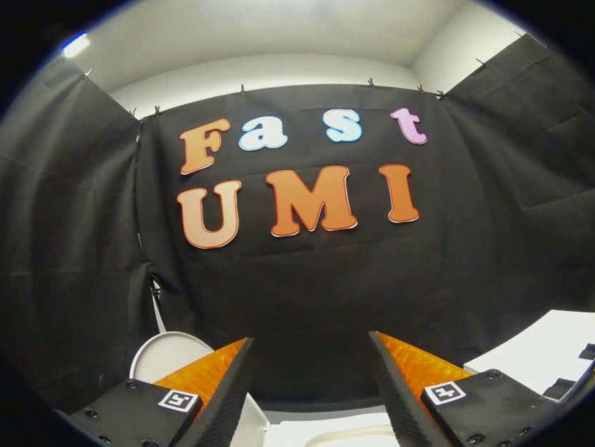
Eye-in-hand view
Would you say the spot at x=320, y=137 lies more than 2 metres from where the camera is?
No.

